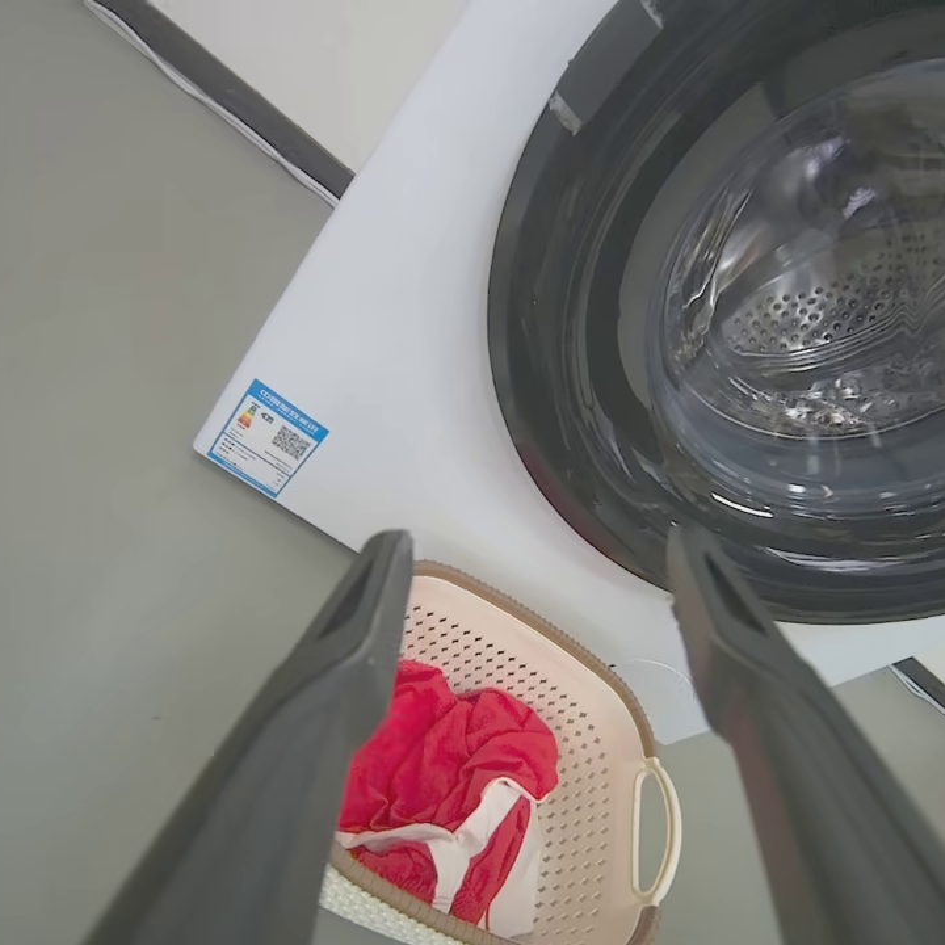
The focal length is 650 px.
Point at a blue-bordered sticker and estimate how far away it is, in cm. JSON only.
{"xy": [267, 444], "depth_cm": 57.7}
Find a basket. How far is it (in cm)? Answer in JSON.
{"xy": [477, 634], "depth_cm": 59.6}
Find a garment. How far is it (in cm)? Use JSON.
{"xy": [453, 769], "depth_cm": 55.0}
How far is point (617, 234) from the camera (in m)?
0.402
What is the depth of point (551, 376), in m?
0.473
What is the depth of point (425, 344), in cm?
49.5
